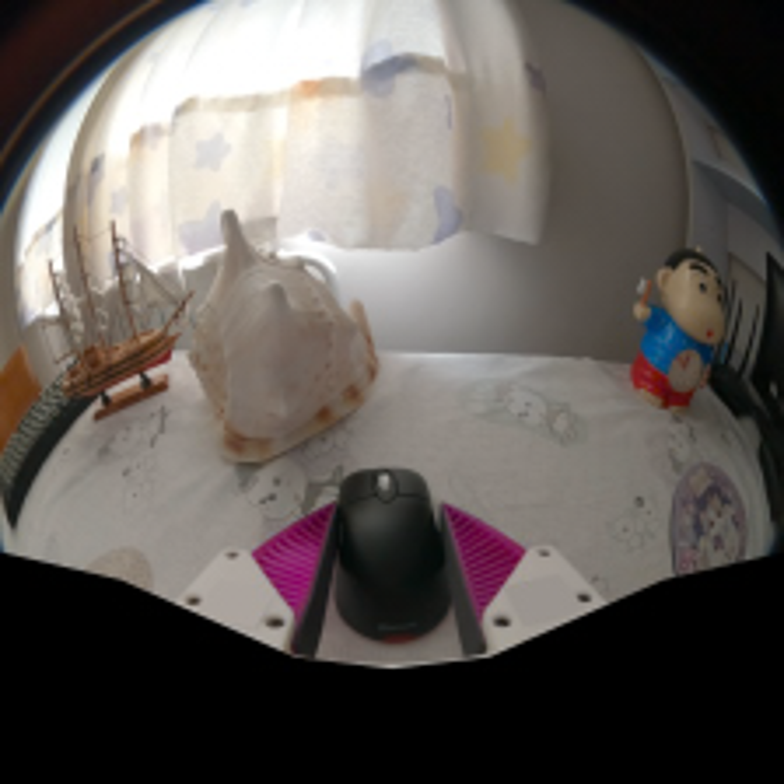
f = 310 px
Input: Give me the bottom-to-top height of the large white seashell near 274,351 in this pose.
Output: approx. 14.7 cm
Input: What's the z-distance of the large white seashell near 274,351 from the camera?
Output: approx. 20.0 cm
